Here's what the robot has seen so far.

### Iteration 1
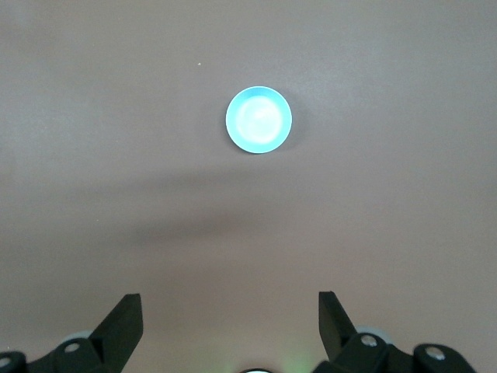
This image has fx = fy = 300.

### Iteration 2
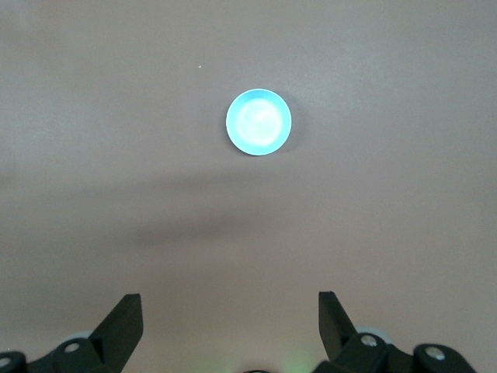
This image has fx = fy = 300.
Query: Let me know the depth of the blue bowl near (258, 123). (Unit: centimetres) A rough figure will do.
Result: The camera is 59 cm from the blue bowl near (258, 123).
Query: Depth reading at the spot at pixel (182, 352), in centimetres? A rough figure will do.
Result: About 70 cm.
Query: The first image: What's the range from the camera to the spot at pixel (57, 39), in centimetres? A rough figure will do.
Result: Estimated at 57 cm.
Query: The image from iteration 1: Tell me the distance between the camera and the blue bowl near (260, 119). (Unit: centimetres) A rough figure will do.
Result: Maybe 59 cm.
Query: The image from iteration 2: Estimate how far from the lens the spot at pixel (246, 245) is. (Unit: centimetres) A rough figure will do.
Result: It's 64 cm away.
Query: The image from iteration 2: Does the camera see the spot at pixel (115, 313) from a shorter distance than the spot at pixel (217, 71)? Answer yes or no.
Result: Yes.
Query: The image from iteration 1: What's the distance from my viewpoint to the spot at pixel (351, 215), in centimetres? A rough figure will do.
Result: The spot at pixel (351, 215) sits about 62 cm away.
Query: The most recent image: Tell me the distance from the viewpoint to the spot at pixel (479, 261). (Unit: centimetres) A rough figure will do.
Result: Maybe 63 cm.
